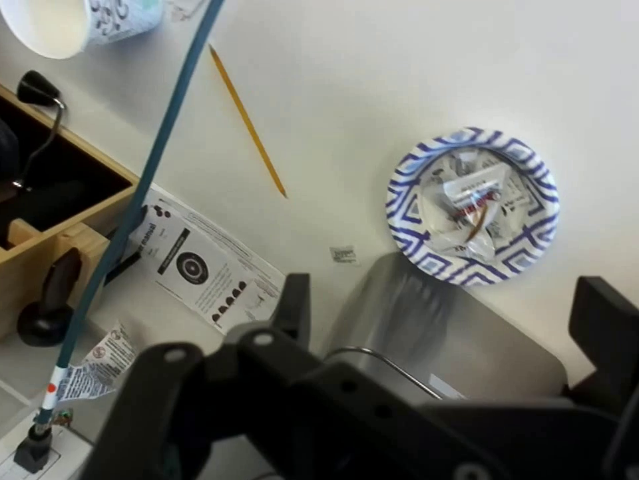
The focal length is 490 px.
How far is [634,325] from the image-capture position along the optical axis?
4.77 inches

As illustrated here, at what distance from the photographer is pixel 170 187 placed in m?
0.583

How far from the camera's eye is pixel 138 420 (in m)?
0.090

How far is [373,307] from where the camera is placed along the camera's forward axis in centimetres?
44.2

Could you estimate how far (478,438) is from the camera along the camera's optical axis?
3.31 inches

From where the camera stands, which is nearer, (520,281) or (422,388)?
(422,388)

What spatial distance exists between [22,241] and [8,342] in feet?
0.401

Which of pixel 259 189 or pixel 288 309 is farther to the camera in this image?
pixel 259 189

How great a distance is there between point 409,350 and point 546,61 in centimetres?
26.0

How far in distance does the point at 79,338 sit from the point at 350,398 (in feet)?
1.770

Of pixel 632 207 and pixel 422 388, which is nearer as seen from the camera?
pixel 422 388

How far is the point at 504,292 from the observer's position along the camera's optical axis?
1.606 ft

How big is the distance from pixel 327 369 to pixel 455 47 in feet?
1.253

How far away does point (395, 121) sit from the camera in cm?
45.4

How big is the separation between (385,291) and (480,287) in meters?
0.111

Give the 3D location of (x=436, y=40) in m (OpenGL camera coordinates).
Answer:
(0.100, 0.170, -0.411)

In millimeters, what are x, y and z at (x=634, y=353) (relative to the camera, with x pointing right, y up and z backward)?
(81, -29, -121)

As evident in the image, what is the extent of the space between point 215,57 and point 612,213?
15.74 inches

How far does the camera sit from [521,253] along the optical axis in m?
0.435

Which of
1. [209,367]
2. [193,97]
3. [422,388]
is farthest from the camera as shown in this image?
[193,97]

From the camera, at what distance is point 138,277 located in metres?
0.634

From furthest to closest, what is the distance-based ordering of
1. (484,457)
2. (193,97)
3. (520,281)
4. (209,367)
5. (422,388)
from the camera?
(193,97)
(520,281)
(422,388)
(209,367)
(484,457)

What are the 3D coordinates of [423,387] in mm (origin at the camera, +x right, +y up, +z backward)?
(78, -111, -363)
